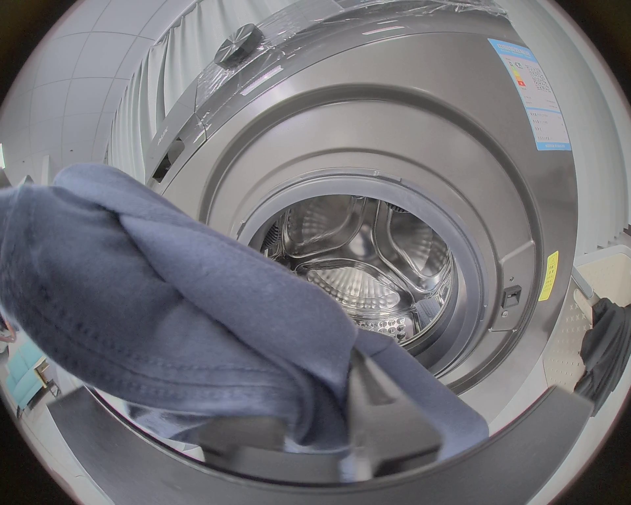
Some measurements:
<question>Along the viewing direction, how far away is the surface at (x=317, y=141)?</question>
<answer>About 13.3 cm.</answer>
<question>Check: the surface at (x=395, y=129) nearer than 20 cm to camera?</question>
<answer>Yes.</answer>
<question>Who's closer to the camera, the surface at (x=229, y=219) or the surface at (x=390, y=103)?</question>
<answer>The surface at (x=390, y=103).</answer>
